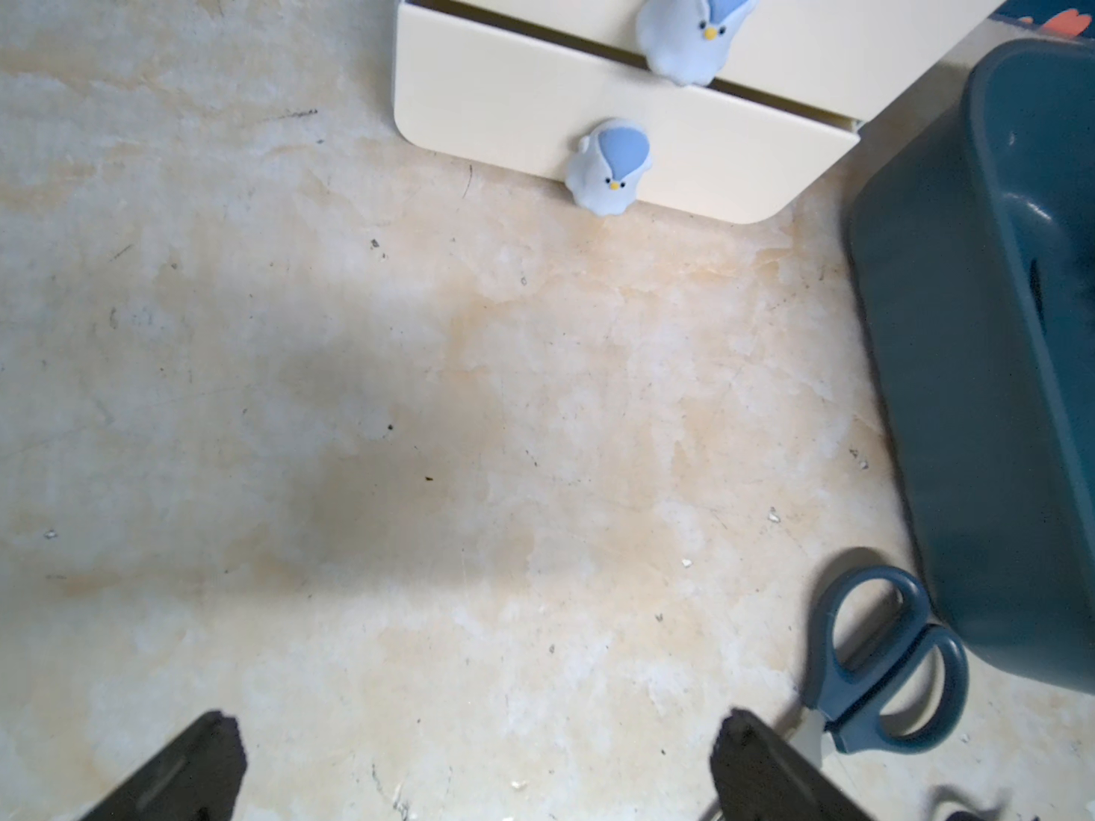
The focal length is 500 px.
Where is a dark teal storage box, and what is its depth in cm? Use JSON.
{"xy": [1040, 228], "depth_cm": 26.5}
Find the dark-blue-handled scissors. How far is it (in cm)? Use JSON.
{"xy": [845, 695], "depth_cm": 19.1}
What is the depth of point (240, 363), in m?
0.178
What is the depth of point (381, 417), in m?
0.184
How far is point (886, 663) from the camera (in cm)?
19.4
